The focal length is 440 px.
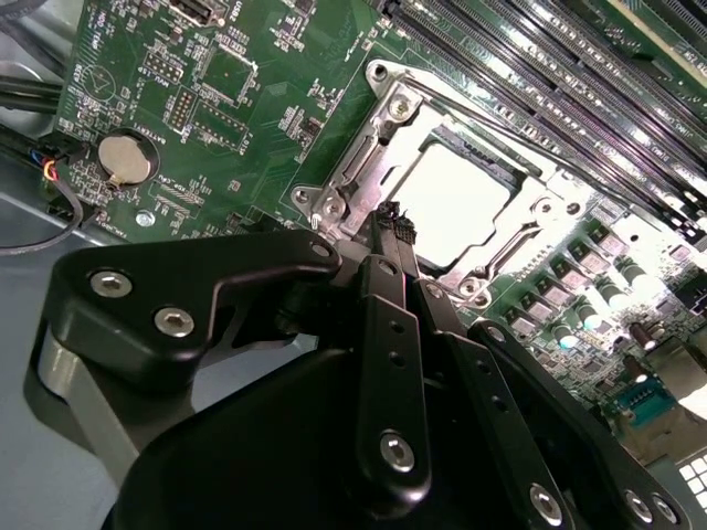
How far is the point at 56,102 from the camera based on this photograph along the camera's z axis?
0.571 ft

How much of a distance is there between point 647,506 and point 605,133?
0.13 metres

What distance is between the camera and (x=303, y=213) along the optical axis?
0.18 meters

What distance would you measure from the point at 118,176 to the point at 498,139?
0.485 feet

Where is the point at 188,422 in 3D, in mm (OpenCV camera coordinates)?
(-24, 23, 63)

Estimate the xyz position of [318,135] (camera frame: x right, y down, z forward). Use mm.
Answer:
(-13, -48, 166)

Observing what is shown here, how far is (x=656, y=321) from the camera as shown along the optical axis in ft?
0.67

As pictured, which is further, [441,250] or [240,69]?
[441,250]

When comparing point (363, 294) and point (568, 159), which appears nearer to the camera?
point (363, 294)

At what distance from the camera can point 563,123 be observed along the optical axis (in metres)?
0.16

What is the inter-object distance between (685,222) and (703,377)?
0.243 ft

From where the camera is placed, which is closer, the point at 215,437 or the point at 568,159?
the point at 215,437

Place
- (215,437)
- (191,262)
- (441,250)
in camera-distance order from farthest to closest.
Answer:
(441,250) → (191,262) → (215,437)

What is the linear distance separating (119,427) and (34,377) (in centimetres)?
2.6

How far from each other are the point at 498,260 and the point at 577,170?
0.05 metres

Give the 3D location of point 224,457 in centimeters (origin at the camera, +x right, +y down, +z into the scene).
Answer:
(-1.7, 2.7, 5.9)

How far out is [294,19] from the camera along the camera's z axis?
0.14m

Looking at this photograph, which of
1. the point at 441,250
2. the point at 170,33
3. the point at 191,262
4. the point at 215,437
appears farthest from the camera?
the point at 441,250

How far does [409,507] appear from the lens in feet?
0.19

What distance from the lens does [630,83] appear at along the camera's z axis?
14.8 centimetres

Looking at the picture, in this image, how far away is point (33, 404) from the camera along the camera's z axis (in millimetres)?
79

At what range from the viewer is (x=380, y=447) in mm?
63

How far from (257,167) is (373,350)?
0.11 metres
